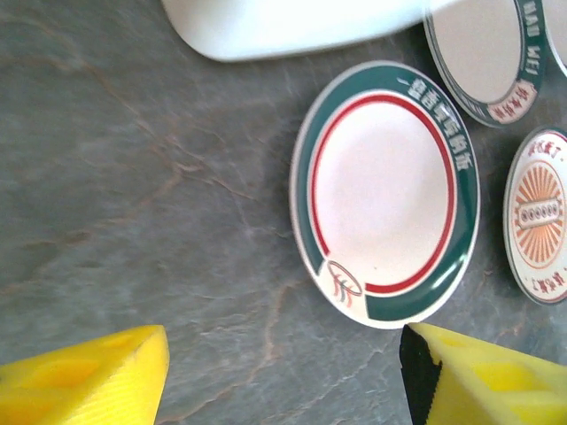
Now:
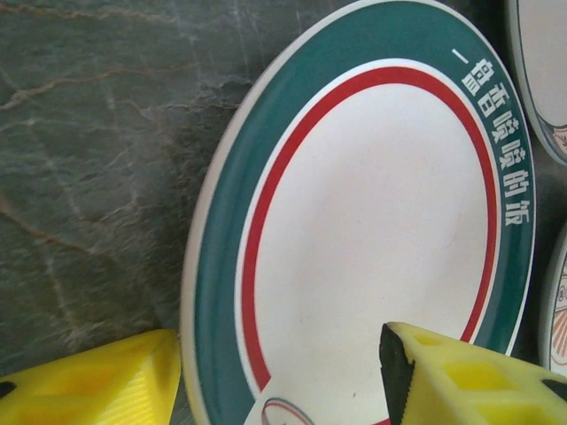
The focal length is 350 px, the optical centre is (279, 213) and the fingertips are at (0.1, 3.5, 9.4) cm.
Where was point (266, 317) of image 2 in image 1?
[324, 221]
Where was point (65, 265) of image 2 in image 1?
[242, 204]
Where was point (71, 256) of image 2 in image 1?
[244, 200]
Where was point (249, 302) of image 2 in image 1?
[315, 213]
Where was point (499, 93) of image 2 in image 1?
[433, 95]
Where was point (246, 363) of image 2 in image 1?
[318, 241]
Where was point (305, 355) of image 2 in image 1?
[345, 243]
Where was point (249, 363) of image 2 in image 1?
[319, 242]
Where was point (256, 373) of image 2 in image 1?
[323, 247]
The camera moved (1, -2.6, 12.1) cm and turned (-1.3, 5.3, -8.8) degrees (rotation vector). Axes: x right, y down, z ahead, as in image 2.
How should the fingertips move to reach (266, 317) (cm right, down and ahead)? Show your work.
In image 1: (324, 221)
Lens distortion: small
With the camera's turn undone = (324, 221) rotated by (1.3, -5.3, 8.8) degrees = (290, 217)
Parallax in y = 217 − 317 = -100 px
Pixels from centre = 217 − 213 = 4 px
Depth = (focal length × move down − pixels from centre × move ahead) / parallax = (350 × (-2.6) − 4 × 12.1) / (-100) = (-910 − 48.4) / (-100) = -958.4 / (-100) = 9.6 cm
Right of the camera = (x − centre x) × depth / focal length = (266 − 279) × 9.6 / 350 = -0.4 cm
Down from the camera = (y − centre y) × depth / focal length = (317 − 213) × 9.6 / 350 = 2.9 cm
Offset = (right, down, depth) − fingertips = (-0.4, 2.9, 9.6) − (0.1, 3.5, 9.4) = (-0.5, -0.6, 0.2) cm
Between the fingers? yes
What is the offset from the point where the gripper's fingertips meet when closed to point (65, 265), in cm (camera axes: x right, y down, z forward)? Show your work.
In image 1: (242, 204)
Lens distortion: small
With the camera's turn undone = (242, 204) rotated by (1.3, -5.3, 8.8) degrees = (211, 188)
Parallax in x = 211 − 65 = 146 px
Pixels from centre = 211 − 279 = -68 px
Depth = (focal length × move right − pixels from centre × move ahead) / parallax = (350 × 1 − (-68) × 12.1) / 146 = (350 − (-822.8)) / 146 = 1172.8 / 146 = 8.0 cm
Right of the camera = (x − centre x) × depth / focal length = (65 − 279) × 8.0 / 350 = -4.9 cm
Down from the camera = (y − centre y) × depth / focal length = (265 − 213) × 8.0 / 350 = 1.2 cm
Offset = (right, down, depth) − fingertips = (-4.9, 1.2, 8.0) − (0.1, 3.5, 9.4) = (-5.0, -2.3, -1.4) cm
Between the fingers? no
